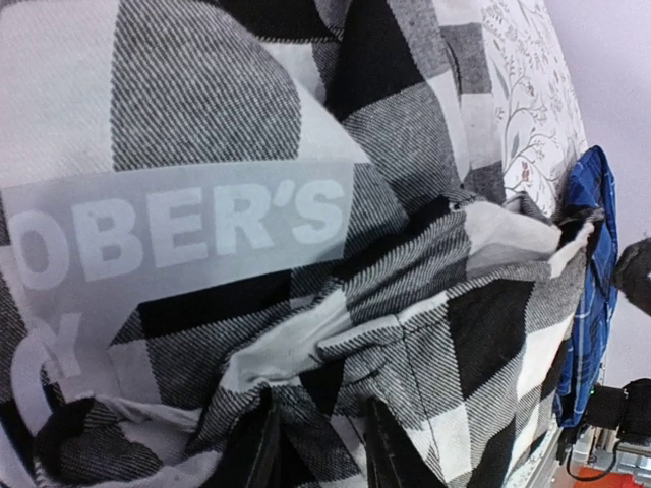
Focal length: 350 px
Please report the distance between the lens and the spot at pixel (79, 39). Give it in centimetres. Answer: 4.4
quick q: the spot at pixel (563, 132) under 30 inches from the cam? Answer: Yes.
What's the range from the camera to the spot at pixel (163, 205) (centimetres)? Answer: 6.3
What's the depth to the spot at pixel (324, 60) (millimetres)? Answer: 106
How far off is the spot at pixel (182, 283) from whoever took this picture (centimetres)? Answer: 6.9
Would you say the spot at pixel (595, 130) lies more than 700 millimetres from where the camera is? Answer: No.
